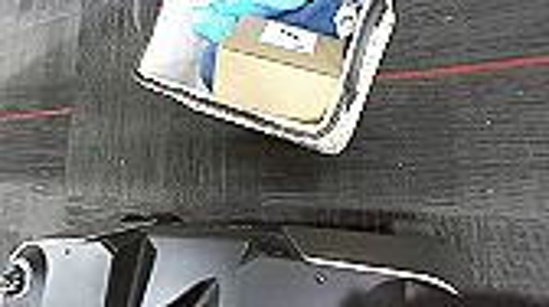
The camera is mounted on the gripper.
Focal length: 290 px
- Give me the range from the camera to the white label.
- ~42.4cm.
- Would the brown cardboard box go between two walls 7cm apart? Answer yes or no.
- No.
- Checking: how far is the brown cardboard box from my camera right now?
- ~38.2cm.
